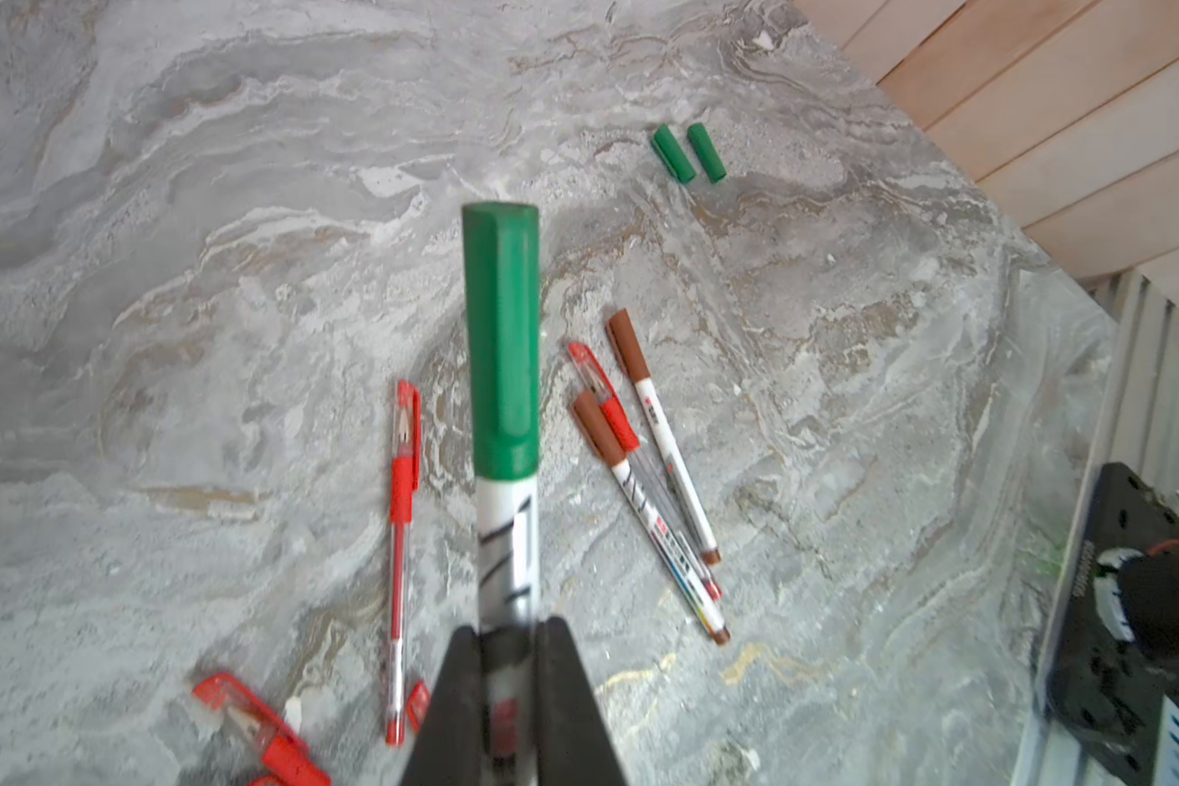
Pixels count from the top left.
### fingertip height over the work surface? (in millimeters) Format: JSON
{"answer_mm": 184}

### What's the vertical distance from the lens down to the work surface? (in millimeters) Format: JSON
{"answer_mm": 287}

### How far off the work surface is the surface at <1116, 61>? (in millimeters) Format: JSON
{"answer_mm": 90}

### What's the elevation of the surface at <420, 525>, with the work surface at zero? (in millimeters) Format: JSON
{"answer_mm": 0}

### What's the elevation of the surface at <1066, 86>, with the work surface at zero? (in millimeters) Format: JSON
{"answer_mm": 59}

